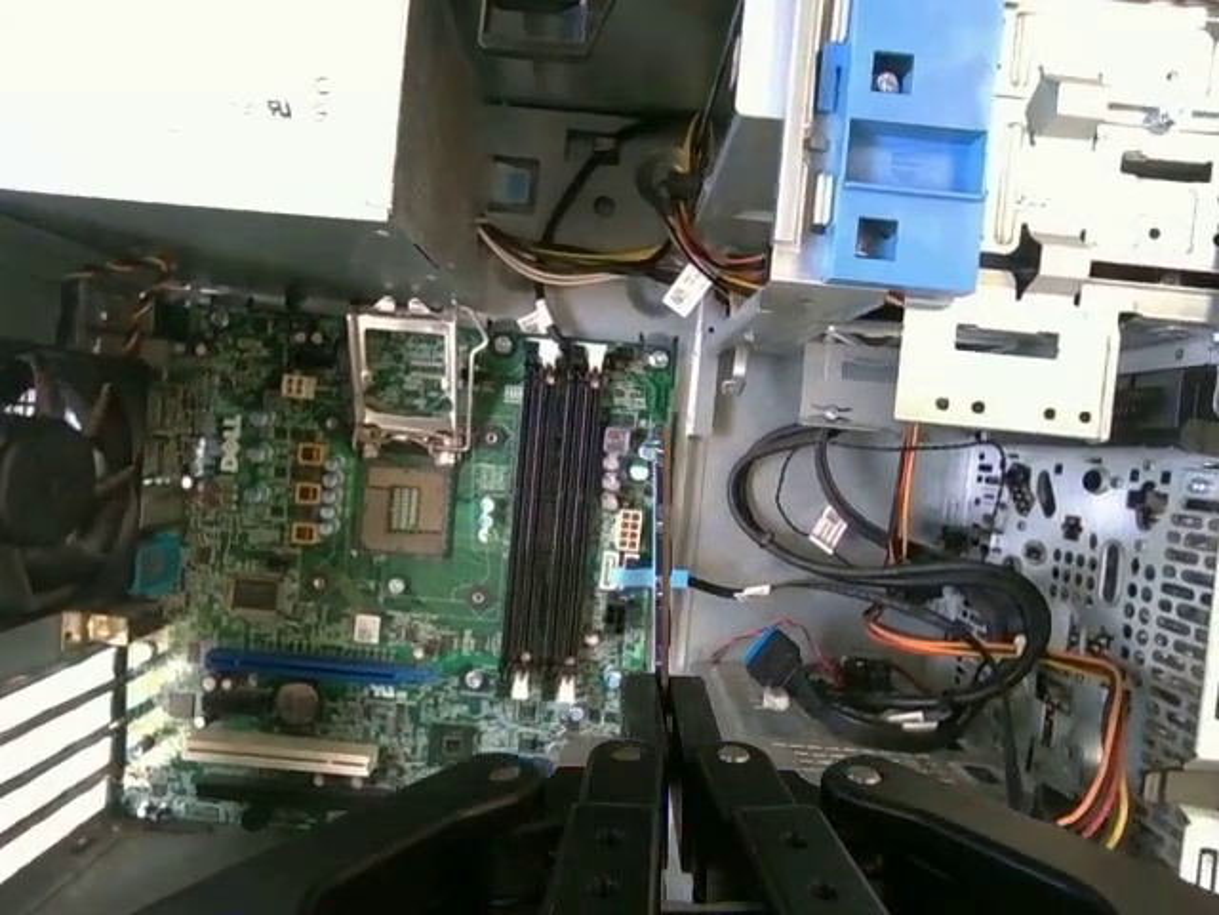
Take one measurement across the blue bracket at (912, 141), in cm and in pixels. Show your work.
True size ≈ 4.1 cm
Edges: (827, 133), (985, 149)
Apparent size = √((985 − 827)² + (149 − 133)²) = 159 px
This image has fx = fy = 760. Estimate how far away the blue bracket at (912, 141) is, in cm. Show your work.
Depth = focal length × true size / apparent size = 760 × 4.1 / 159 = 19.6 cm
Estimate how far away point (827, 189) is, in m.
0.20
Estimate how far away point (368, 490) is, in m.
0.35
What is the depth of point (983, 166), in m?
0.19
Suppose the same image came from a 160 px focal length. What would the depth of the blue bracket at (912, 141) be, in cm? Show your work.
Depth = focal length × true size / apparent size = 160 × 4.1 / 159 = 4.1 cm
